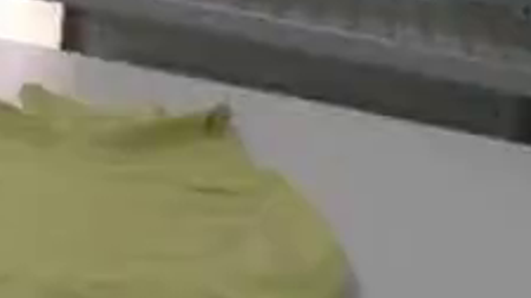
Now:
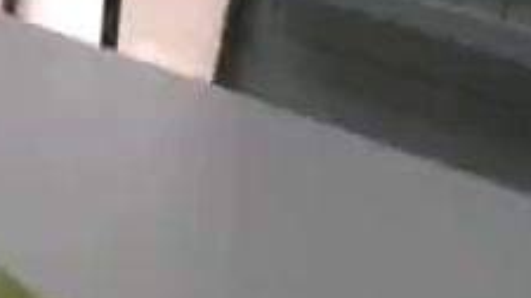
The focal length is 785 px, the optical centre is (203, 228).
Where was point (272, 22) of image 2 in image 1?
[99, 47]
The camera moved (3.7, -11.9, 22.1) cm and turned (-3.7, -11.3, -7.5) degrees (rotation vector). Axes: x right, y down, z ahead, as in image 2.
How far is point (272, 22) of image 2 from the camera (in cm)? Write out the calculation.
In image 1: (99, 47)
Lens distortion: small
Corrected for the turn = (99, 47) rotated by (3.7, 11.3, 7.5) degrees = (282, -9)
Disparity in y = -9 - 22 = -31 px
Pixels from centre = -9 - 228 = -237 px
Depth = (focal length * move down - pixels from centre * move ahead) / disparity = (785 * (-11.9) - (-237) * 22.1) / (-31) = (-9341.5 - (-5237.7)) / (-31) = -4103.8 / (-31) = 132.4 cm
